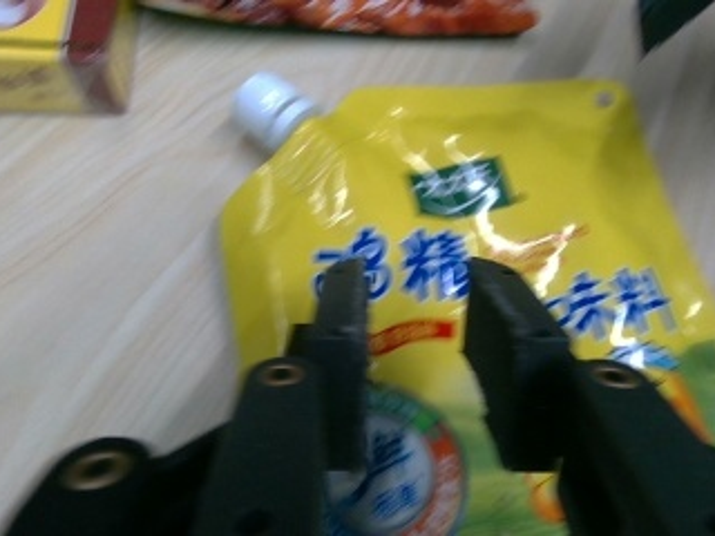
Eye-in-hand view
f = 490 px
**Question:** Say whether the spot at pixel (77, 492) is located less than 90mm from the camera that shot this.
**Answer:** yes

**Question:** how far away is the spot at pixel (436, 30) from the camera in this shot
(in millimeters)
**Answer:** 197mm

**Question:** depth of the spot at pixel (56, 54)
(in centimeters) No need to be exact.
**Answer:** 14cm

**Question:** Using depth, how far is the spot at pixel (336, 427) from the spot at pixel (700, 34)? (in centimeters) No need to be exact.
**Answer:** 26cm

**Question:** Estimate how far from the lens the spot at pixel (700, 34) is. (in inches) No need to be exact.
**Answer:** 9in

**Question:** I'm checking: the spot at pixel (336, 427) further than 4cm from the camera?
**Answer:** yes

